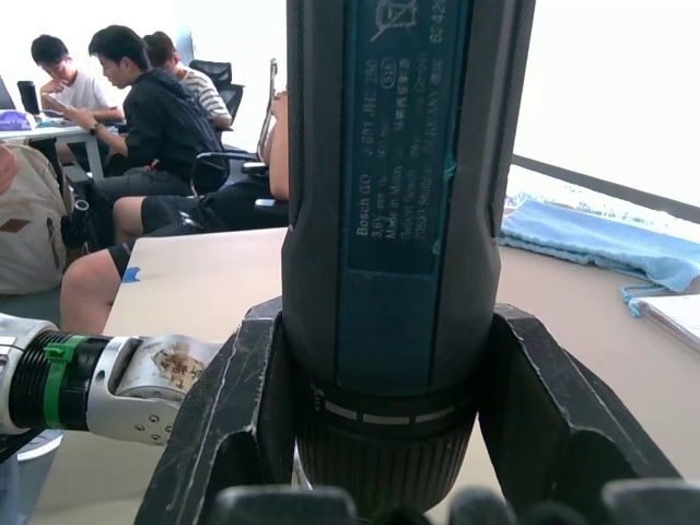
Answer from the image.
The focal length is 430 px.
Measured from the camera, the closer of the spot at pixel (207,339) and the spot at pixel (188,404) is the spot at pixel (188,404).
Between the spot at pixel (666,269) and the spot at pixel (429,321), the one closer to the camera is the spot at pixel (429,321).
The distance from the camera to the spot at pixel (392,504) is 8.1 centimetres.
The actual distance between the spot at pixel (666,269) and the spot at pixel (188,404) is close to 64.4 centimetres.
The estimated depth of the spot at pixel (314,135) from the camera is 6.1 centimetres.
